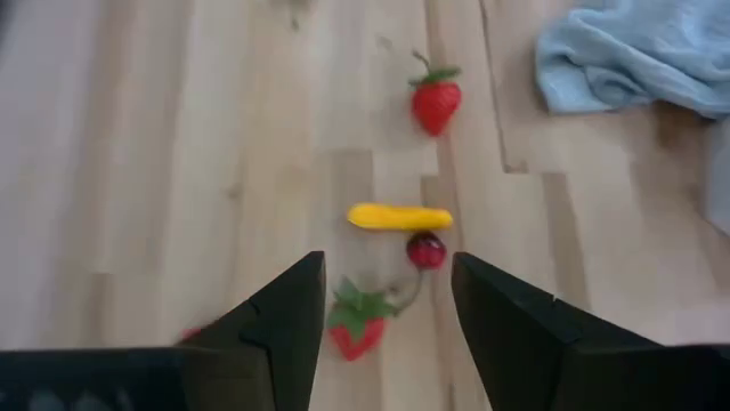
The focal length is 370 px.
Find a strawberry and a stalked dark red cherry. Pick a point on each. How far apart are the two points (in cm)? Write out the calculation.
Strawberry: pixel (437, 96), depth ≈ 23.2 cm
Stalked dark red cherry: pixel (424, 249), depth ≈ 22.0 cm
Gap in the image plane ≈ 9.5 cm
Depth gap = 23.2 - 22.0 = 1.2 cm
Total distance = √(gap in the image plane² + depth gap²) = √(9.5² + 1.2²) = 9.6 cm
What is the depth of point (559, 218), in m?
0.241
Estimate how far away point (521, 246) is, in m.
0.236
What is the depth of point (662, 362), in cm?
4.3
